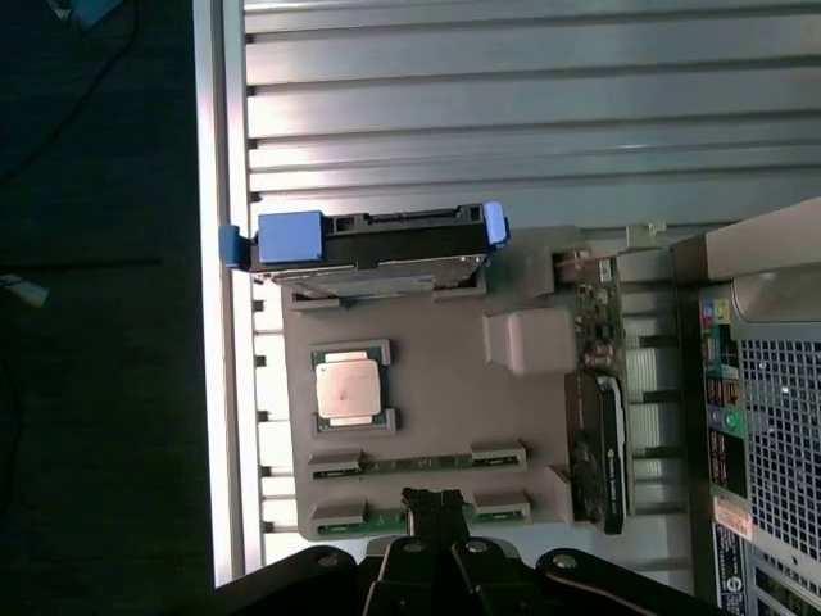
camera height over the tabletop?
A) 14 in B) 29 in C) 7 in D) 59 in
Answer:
A
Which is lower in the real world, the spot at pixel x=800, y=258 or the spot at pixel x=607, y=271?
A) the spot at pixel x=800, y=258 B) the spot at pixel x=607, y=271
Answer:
B
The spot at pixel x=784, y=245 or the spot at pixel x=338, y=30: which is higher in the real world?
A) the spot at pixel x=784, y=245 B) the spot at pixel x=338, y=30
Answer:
A
